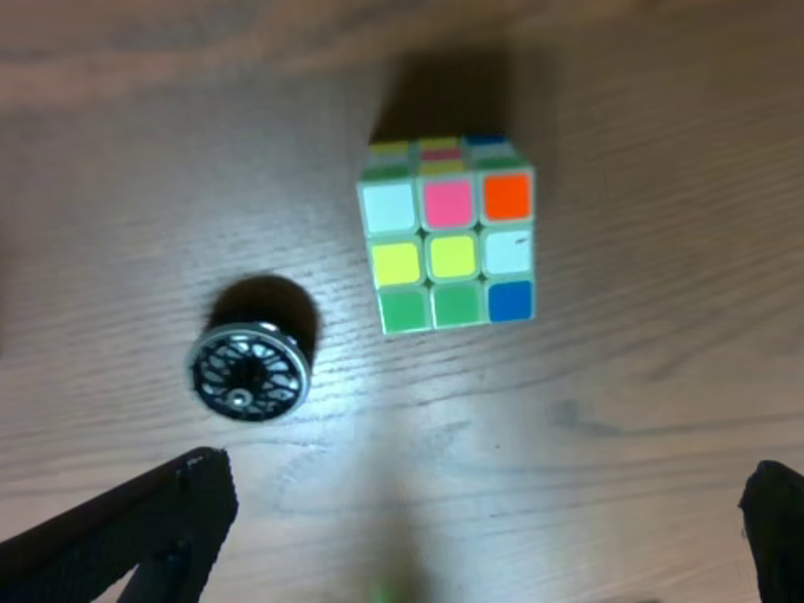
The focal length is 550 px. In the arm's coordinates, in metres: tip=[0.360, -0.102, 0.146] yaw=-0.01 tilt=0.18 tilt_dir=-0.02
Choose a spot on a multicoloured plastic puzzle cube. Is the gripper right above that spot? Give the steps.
Multicoloured plastic puzzle cube: pixel (445, 188)
Spot straight below the gripper: (433, 281)
Gap right in the image ≈ 0.005 m
Gap up in the image ≈ 0.032 m
Image right, in the arm's axes = (cos(yaw), sin(yaw)) = (cos(-0.01), sin(-0.01)) = (1.000, -0.010)
Image up, in the arm's axes = (-sin(yaw), cos(yaw)) = (0.010, 1.000)
Move = gap right × image right + gap up × image up = 0.005 × (1.000, -0.010) + 0.032 × (0.010, 1.000) = (0.005, 0.032) m
Target = tip + move = (0.360, -0.102) + (0.005, 0.032) = (0.365, -0.070) m
Length of the move = √(0.005² + 0.032²) = 0.032 m
Lined up (within 0.02 m)? 0.032 ≥ 0.02, so no
